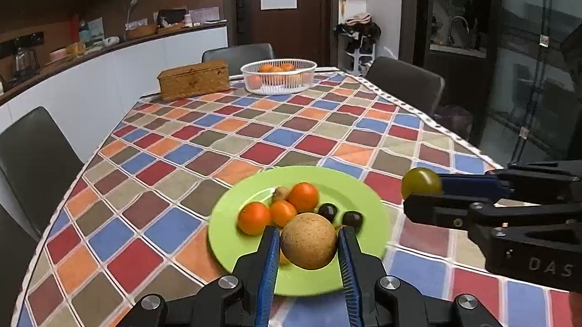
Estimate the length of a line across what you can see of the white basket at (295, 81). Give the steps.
Actual size ≈ 22.8 cm
Opposite edges: (243, 79), (313, 74)
Size in the image = √((313 − 243)² + (79 − 74)²) = 70 px
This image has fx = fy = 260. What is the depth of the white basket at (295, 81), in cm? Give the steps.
Distance = focal length × actual size / size in the image = 260 × 22.8 / 70 = 84.7 cm
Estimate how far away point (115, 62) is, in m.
1.41
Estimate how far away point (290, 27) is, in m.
2.16
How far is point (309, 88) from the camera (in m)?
0.85
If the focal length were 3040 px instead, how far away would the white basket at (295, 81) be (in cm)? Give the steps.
Distance = focal length × actual size / size in the image = 3040 × 22.8 / 70 = 990.2 cm
